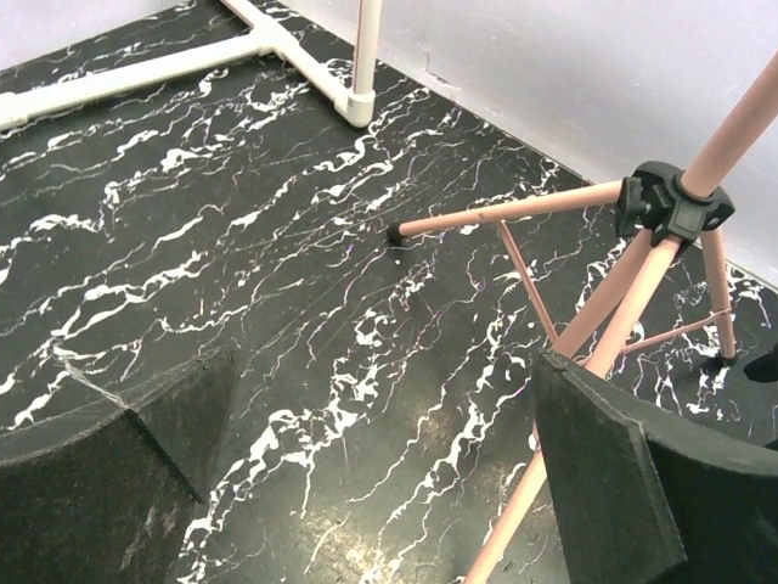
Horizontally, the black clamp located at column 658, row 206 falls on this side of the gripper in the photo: right
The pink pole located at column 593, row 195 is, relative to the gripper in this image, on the right.
